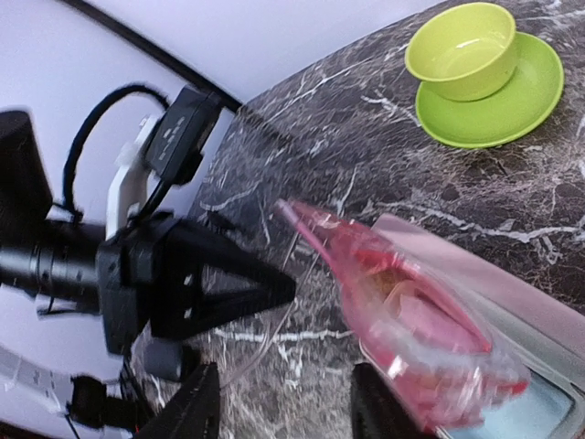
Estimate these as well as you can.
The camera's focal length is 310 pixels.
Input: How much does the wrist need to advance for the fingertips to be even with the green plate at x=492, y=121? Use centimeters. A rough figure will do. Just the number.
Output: 17
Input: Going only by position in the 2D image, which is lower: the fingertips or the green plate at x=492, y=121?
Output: the fingertips
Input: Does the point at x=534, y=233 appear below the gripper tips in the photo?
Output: no
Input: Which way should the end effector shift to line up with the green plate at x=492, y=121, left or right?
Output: right
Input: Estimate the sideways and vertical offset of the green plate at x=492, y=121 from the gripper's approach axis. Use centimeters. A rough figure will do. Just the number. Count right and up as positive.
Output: (18, 7)
